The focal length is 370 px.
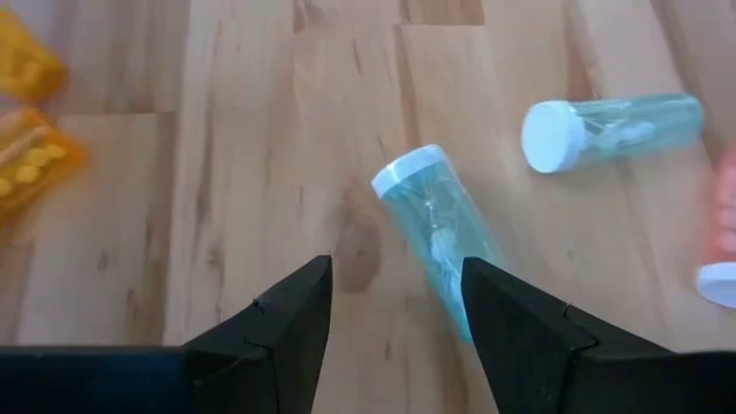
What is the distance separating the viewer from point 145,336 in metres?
0.123

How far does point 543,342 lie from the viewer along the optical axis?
68mm

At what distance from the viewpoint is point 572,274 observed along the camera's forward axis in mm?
142

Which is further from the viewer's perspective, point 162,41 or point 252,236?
point 162,41

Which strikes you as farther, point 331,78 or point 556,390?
point 331,78

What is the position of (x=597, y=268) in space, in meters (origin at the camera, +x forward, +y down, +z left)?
(0.143, 0.023, -0.088)

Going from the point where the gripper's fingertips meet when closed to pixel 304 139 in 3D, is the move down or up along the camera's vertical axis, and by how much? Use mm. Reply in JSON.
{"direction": "up", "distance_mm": 47}

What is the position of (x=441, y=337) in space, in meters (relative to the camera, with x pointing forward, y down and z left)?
(0.131, 0.045, -0.025)

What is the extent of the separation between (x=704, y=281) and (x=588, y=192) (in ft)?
0.165

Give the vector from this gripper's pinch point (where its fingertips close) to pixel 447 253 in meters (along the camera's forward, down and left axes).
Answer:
(0.018, -0.004, -0.016)

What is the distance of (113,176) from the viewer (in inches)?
5.41

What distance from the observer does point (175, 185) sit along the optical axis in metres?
0.139

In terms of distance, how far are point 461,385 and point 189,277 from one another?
101 millimetres

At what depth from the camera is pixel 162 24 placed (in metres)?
0.159

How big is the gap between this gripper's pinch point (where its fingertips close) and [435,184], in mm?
33

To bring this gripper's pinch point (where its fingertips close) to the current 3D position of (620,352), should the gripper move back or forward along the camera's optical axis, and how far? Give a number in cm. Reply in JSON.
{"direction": "back", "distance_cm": 5.2}

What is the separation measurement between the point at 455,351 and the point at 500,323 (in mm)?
53

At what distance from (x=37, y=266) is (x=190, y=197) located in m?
0.054

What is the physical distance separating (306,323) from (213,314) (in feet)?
0.222

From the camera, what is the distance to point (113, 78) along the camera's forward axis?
0.490 feet

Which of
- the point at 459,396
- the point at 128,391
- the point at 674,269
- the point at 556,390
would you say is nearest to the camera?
the point at 128,391

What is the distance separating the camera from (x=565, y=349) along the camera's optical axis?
0.062 metres

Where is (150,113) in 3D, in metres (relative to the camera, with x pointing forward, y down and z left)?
(0.146, -0.038, 0.087)

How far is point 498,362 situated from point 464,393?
0.050 meters

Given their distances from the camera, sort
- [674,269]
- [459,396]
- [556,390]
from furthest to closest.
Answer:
[674,269]
[459,396]
[556,390]

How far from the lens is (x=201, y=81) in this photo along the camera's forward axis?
0.501 ft

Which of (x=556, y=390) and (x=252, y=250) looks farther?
(x=252, y=250)
